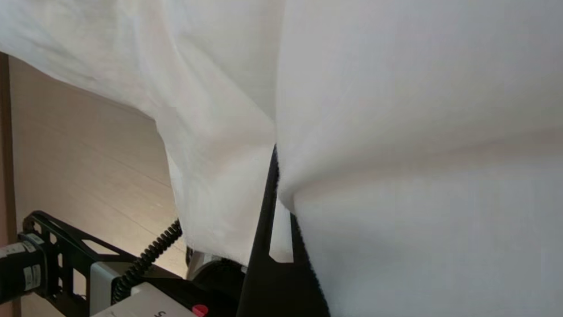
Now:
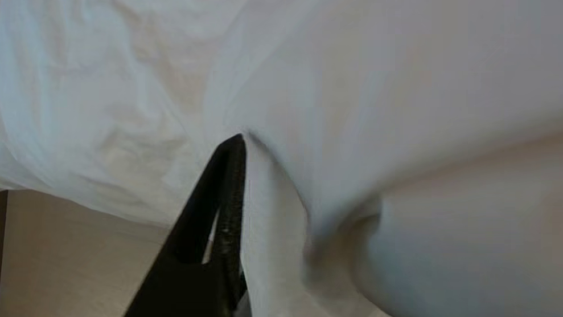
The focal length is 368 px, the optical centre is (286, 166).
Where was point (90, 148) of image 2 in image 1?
[22, 0]
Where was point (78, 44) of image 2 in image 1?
out of view
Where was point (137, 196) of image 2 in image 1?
[90, 67]
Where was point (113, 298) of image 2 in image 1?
[116, 170]
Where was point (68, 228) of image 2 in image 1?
[70, 98]
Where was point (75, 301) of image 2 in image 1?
[81, 169]
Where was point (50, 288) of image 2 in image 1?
[58, 154]
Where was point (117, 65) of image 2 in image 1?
out of view
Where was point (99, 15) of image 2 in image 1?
out of view
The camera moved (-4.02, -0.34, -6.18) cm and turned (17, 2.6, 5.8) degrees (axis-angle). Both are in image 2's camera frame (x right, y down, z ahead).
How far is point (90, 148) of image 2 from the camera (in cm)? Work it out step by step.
Same point in image 1: (22, 0)
Lens distortion: small
Corrected for the turn = (22, 0) rotated by (-17, -2.6, -5.8) degrees = (7, 142)
Disparity in x = 7 - 90 = -83 px
Pixels from centre = 7 - 286 = -279 px
Depth = (focal length * move right - pixels from centre * move ahead) / disparity = (368 * (-4.02) - (-279) * (-6.18)) / (-83) = (-1479.36 - 1724.22) / (-83) = -3203.58 / (-83) = 38.6 cm
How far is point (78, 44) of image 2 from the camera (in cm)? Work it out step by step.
Same point in image 1: out of view, so can't triangulate
Depth by eye ~ 37.8 cm
